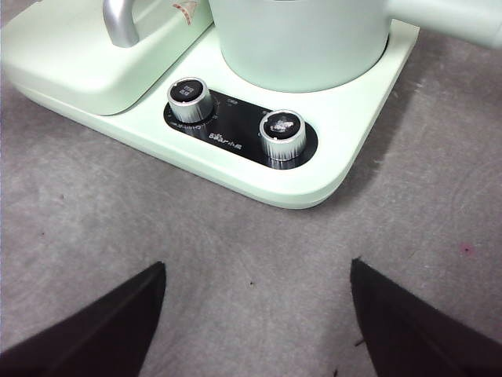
- Gripper yanks the lid located at (60, 54) sideways, camera view: which way does it go, left or right?
- Right.
- Is the lid located at (60, 54)'s pixel column index in the image higher than the knob located at (189, 96)'s?
- No.
